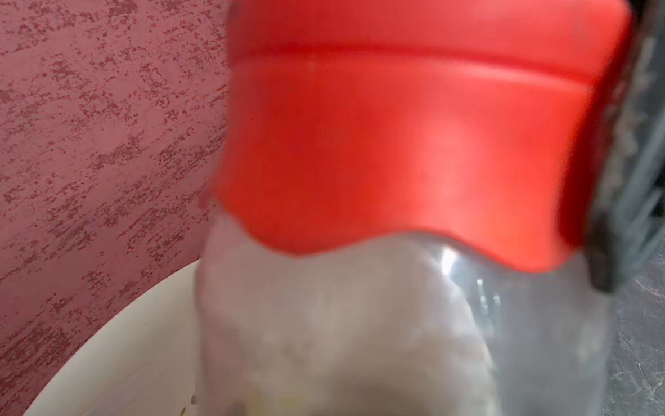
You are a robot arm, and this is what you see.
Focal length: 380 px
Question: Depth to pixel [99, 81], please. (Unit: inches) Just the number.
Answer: 19.5

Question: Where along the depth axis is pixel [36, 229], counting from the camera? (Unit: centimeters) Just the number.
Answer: 44.6

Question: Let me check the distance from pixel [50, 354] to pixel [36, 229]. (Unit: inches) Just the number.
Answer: 5.2

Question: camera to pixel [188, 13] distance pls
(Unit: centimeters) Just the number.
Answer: 60.3

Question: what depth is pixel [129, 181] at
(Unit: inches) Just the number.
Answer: 21.0

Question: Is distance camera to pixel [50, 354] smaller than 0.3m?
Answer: Nope

